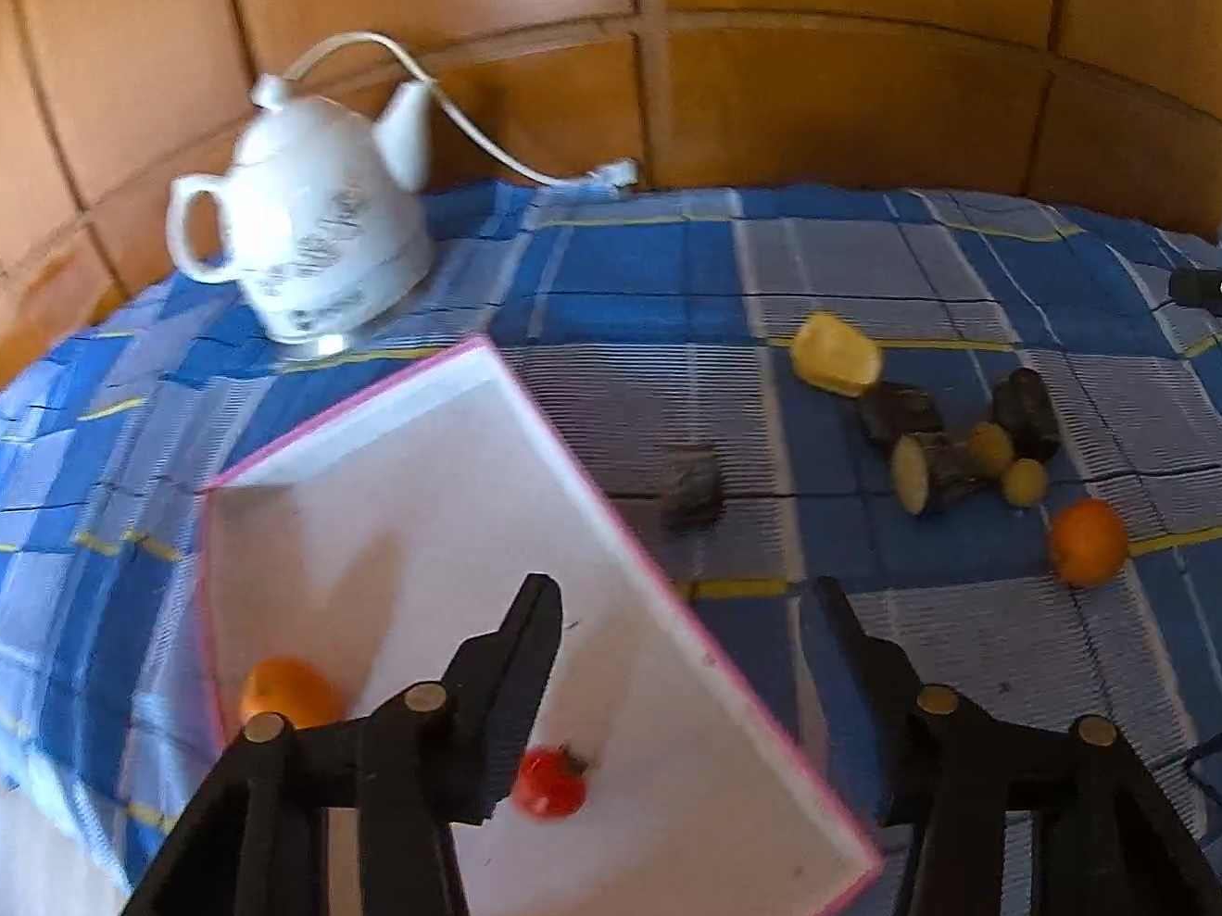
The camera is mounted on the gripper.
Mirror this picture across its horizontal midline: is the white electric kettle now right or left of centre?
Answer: left
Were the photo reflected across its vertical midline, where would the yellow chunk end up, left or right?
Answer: left
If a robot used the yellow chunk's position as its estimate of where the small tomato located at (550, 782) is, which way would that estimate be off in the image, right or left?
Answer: right
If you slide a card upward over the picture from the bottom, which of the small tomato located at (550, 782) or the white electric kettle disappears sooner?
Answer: the small tomato
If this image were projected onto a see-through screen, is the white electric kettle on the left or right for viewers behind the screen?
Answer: right
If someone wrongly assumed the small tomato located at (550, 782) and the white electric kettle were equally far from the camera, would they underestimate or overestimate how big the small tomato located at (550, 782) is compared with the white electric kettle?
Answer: overestimate
